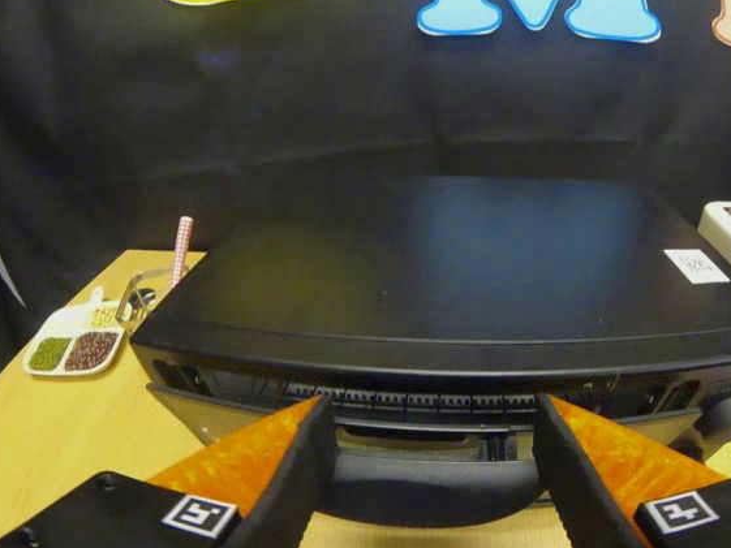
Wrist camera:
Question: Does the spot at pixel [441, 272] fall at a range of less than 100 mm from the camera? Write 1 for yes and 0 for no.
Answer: 0

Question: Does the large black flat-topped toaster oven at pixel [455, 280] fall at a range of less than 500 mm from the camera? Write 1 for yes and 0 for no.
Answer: 1

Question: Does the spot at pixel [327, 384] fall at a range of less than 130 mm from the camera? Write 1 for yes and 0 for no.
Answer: 0

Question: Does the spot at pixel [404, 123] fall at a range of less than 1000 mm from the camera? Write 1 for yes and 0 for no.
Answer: 1

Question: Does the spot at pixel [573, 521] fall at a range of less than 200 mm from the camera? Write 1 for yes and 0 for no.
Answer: 1

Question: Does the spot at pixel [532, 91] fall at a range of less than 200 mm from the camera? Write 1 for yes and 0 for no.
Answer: 0

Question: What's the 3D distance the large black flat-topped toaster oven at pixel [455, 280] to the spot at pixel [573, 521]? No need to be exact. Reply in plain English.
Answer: Around 143 mm, point to point.

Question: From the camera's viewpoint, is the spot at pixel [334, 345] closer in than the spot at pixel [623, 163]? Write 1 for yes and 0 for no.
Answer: 1

